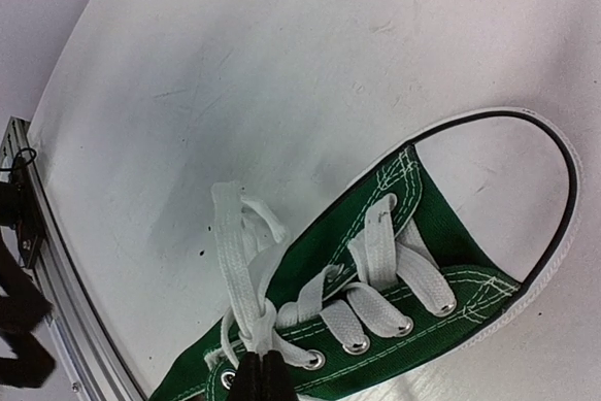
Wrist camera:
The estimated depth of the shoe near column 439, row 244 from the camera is 0.115 m.
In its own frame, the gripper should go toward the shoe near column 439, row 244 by 0.060 m to the right and 0.017 m up.
